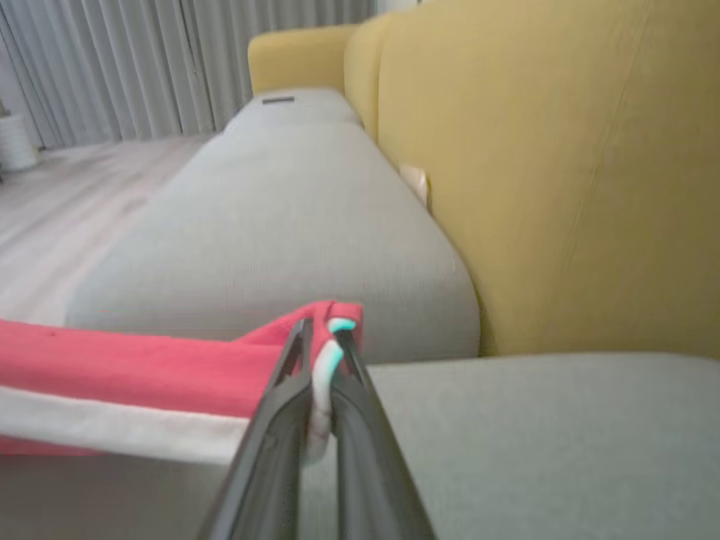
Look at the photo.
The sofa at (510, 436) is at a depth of 0.239 m.
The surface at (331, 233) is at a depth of 0.542 m.
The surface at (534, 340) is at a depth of 0.456 m.
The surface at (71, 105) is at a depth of 3.015 m.
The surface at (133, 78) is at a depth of 3.019 m.
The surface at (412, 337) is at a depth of 0.471 m.
